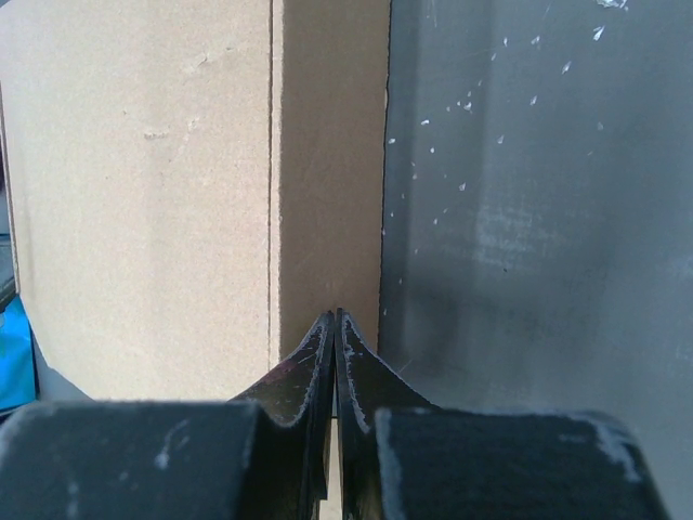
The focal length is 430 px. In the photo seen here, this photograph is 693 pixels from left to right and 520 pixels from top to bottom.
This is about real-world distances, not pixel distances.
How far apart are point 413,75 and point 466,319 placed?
9.7 centimetres

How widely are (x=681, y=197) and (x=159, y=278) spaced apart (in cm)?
18.5

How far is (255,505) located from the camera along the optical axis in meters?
0.031

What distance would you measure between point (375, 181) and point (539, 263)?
0.228 feet

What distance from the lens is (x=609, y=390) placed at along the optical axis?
136mm

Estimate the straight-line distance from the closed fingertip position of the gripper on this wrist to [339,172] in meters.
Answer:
0.052

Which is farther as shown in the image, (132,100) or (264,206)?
(132,100)

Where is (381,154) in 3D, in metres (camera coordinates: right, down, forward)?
(0.014, -0.045, 0.174)

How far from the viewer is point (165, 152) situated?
0.541ft

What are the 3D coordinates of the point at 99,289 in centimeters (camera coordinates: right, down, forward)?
(-13.1, 1.4, 22.2)

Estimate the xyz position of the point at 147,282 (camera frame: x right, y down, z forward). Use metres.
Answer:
(-0.087, 0.008, 0.185)

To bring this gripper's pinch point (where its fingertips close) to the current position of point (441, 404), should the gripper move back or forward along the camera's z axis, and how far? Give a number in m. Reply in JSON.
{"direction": "forward", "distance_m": 0.024}

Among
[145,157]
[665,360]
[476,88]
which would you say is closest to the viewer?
[665,360]

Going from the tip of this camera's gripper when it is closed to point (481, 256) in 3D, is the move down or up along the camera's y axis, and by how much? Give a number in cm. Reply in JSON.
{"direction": "up", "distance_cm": 2.3}

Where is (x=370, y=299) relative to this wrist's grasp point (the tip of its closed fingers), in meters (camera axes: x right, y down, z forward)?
(0.014, -0.005, 0.029)

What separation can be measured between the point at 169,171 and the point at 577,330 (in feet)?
0.521

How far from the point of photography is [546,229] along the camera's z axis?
0.142 meters

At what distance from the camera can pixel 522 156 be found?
5.67 inches

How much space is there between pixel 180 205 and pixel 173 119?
3.2 cm

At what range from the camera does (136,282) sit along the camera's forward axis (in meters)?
0.192

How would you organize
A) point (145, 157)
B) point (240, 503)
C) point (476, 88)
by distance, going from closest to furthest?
1. point (240, 503)
2. point (476, 88)
3. point (145, 157)

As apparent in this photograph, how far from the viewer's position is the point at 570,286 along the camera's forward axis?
0.140 m

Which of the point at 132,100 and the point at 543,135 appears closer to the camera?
the point at 543,135

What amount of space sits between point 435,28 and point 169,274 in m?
0.141

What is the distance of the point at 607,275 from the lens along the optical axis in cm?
13.3

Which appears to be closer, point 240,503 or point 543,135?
point 240,503

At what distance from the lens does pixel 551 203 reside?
140 millimetres
